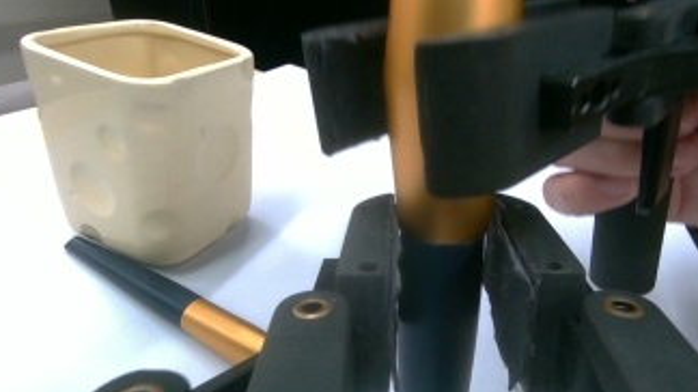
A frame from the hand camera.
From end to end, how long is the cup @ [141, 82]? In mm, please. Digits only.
136
